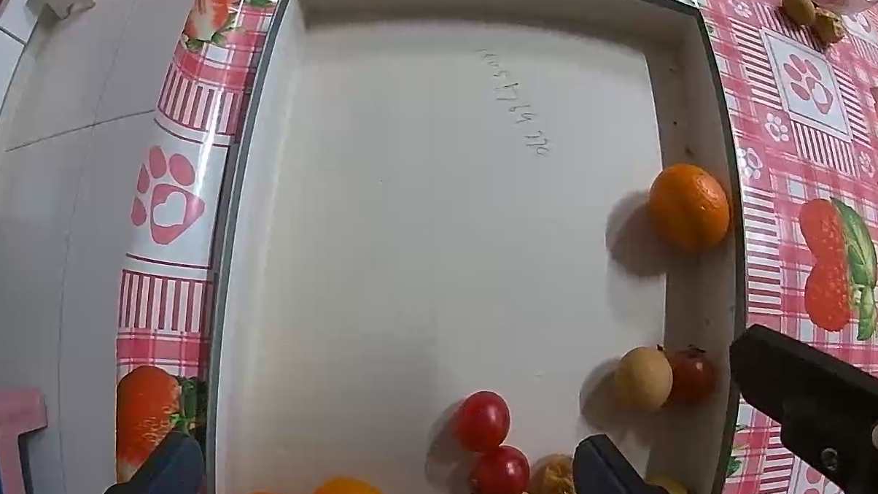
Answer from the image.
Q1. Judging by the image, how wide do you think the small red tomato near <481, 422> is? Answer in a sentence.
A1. The small red tomato near <481, 422> has a width of 0.024 meters.

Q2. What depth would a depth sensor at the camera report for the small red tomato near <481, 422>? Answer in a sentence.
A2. Relative to the camera, the small red tomato near <481, 422> sits at a depth of 0.168 meters.

